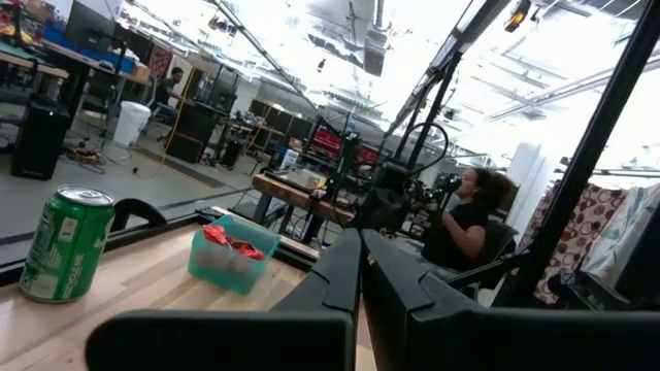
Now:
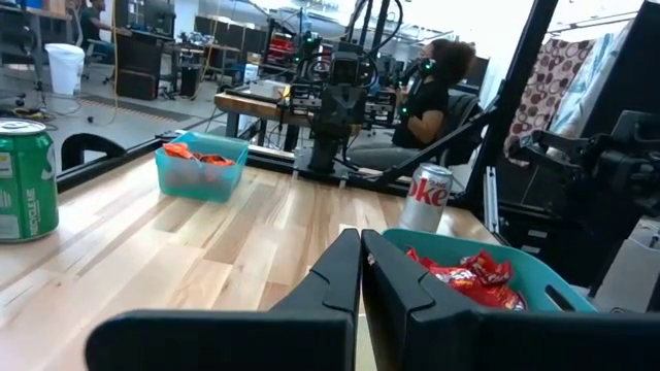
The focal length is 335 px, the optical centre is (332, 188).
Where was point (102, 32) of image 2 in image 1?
[171, 99]
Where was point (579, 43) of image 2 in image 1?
[611, 191]
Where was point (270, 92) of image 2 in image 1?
[306, 181]
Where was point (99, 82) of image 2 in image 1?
[154, 139]
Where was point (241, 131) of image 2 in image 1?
[269, 211]
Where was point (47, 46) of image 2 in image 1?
[123, 103]
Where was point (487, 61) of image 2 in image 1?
[517, 188]
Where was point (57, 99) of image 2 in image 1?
[113, 147]
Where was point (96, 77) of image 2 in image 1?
[152, 134]
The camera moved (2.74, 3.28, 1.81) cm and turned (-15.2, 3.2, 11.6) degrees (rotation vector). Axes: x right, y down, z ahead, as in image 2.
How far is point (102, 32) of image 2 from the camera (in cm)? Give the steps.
Match in image 1: (171, 99)
Lens distortion: small
With the camera's turn undone = (171, 99) rotated by (15.2, -3.2, -11.6) degrees = (103, 33)
Shift in x = 103 - 102 = 1 px, too small to triangulate
Depth by eye ≈ 468.4 cm
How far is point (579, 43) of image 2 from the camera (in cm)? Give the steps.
Match in image 1: (611, 191)
Lens distortion: small
With the camera's turn undone = (611, 191) rotated by (15.2, -3.2, -11.6) degrees = (581, 47)
Shift in y = 47 - 43 = 4 px, too small to triangulate
Depth by eye ≈ 296.2 cm
